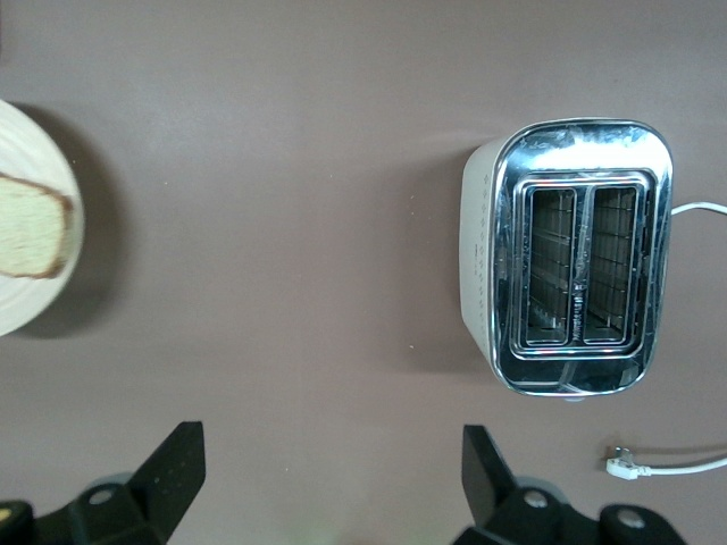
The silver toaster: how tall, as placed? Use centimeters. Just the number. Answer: 18.7
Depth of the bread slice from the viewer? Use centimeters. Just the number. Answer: 54.2
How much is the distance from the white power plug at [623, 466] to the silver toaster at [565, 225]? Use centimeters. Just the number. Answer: 40.6
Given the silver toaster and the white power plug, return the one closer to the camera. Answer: silver toaster
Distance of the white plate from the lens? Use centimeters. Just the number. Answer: 54.1
